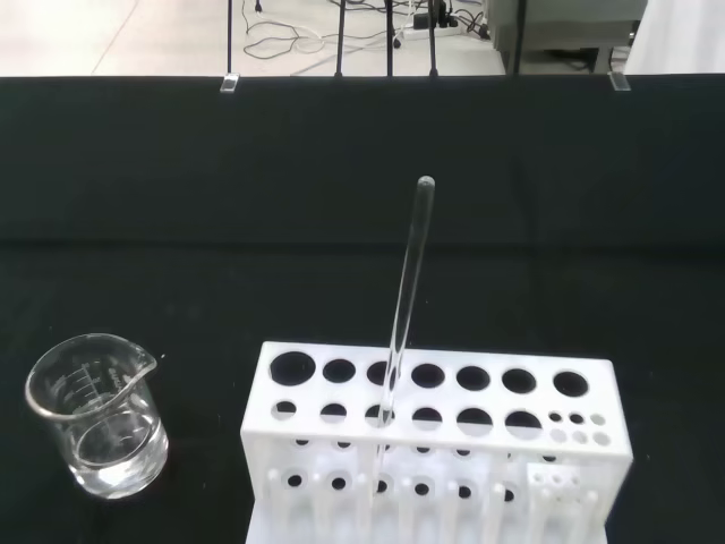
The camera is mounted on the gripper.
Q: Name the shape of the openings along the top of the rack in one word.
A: Round
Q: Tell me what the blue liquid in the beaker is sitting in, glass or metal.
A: Glass, but the liquid is clear, not blue.
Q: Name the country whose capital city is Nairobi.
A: Nairobi is the capital of Kenya.
Q: Work out how far the white test tube rack at (436, 441) is from the camera's viewpoint. Use m.
A: around 0.403 metres
Q: What's the depth of point (687, 353) in this frame in m?
A: around 0.563 metres
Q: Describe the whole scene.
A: A white rack with holes stands on a black surface, with a clear glass rod or tube poking up out of it. To the left is a glass beaker holding some clear liquid. Beyond the far edge of the surface, cables lie on a light floor.
